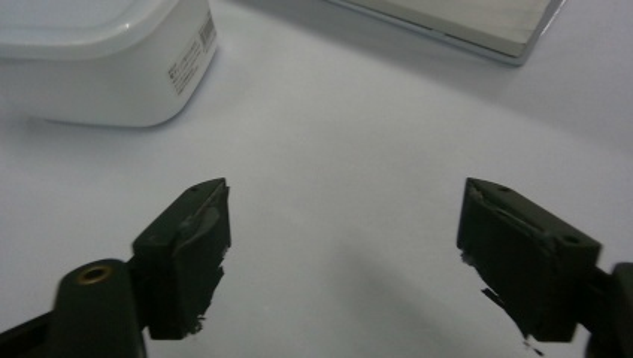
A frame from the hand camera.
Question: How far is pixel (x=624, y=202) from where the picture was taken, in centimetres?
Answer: In this image, the depth of pixel (x=624, y=202) is roughly 15 centimetres.

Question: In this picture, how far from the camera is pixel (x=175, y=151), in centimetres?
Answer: Relative to the camera, pixel (x=175, y=151) sits at a depth of 19 centimetres.

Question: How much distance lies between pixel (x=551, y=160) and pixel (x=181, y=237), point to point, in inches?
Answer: The distance separating pixel (x=551, y=160) and pixel (x=181, y=237) is roughly 7 inches.

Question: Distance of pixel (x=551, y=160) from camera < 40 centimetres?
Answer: yes

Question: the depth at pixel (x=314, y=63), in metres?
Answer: Pixel (x=314, y=63) has a depth from the camera of 0.23 metres.

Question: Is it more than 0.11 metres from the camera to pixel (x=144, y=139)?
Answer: yes

